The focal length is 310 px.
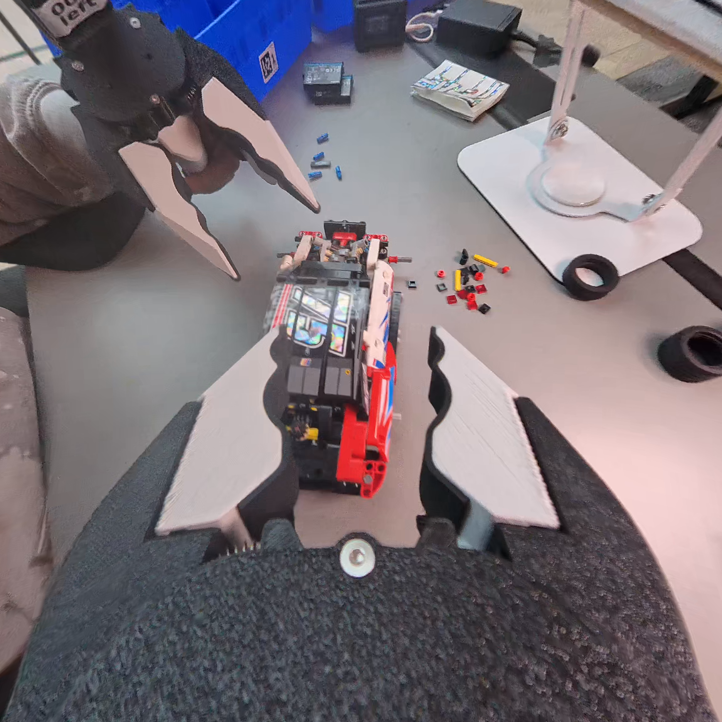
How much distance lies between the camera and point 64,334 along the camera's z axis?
0.305 metres

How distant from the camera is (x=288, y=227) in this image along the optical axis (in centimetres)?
34.5

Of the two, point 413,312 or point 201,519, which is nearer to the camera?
point 201,519

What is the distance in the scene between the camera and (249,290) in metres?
0.315

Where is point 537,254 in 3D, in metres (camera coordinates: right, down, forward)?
(0.176, -0.107, 0.308)

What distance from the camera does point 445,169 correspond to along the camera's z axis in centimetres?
36.5

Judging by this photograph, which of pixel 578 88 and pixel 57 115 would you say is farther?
pixel 578 88

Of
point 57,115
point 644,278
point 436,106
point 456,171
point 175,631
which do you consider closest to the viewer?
point 175,631

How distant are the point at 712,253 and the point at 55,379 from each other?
63.8 centimetres

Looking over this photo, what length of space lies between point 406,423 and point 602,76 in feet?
1.790

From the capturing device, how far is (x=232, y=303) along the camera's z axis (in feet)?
1.017

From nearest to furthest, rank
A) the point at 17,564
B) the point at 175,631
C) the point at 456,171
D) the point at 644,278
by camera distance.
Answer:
the point at 175,631 < the point at 17,564 < the point at 644,278 < the point at 456,171

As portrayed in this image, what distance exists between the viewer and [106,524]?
0.060 meters

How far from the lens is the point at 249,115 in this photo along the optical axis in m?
0.207

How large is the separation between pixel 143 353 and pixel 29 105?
0.221m

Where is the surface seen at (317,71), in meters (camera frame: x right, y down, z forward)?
(-0.059, -0.391, 0.414)

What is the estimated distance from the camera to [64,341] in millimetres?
302

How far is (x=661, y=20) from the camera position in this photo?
17.6 cm

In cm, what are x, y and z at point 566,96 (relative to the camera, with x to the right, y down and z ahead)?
(21.4, -27.6, 32.0)

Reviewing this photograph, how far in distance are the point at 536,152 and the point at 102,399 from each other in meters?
0.526

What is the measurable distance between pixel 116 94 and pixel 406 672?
298mm

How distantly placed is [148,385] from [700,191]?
59.5cm

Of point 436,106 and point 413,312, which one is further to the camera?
point 436,106
